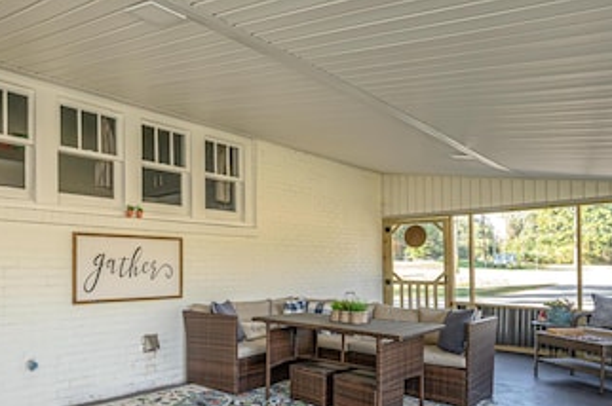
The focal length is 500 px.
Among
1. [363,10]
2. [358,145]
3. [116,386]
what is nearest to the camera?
[363,10]

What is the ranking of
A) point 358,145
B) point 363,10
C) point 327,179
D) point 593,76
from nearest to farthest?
point 363,10 < point 593,76 < point 358,145 < point 327,179

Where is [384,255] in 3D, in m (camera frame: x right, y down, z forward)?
(1.36, 1.02, 9.66)

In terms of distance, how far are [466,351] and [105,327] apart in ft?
11.4

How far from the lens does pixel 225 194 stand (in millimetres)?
6447

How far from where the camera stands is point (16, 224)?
13.4 feet

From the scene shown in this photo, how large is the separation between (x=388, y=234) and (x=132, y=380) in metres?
5.96

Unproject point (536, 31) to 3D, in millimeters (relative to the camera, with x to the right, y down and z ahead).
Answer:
(1192, -893, 3121)

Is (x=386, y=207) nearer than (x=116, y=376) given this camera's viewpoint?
No

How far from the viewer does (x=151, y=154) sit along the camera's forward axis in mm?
5469

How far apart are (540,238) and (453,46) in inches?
254

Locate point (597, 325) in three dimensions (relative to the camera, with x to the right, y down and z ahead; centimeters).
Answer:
(376, 169, 730)

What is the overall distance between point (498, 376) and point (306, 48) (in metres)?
4.89

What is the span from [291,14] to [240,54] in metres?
0.81

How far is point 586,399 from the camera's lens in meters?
5.46

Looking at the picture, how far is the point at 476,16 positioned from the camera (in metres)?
3.00

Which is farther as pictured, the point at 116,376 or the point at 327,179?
the point at 327,179

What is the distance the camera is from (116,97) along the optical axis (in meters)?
4.99

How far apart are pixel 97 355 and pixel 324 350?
2660 millimetres

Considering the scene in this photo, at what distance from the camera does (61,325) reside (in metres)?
4.29

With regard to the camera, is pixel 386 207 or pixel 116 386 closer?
pixel 116 386

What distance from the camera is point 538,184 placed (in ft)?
27.7

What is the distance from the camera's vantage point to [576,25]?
3.02 meters
